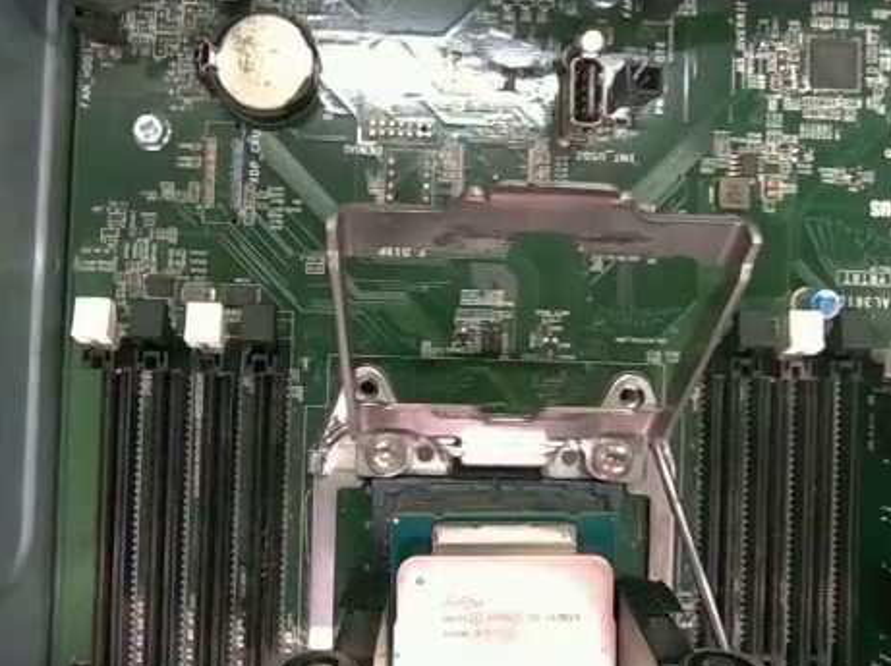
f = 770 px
1. If a curtain were drawn across the photo starting from the left edge, would the round silver battery at <263, 62> be hidden before the centre is? Return JSON.
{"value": "yes"}
2. If you pan a magnifier upward starting at the photo's bottom edge, which of the cpu at <505, 655> or the dark socket at <482, 504> does it pass over first? Return JSON.
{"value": "the cpu"}
3. The round silver battery at <263, 62> should sit in the middle of the final image. Adding canvas is not allowed, only trimming: which side, left or right? Return JSON.
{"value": "right"}
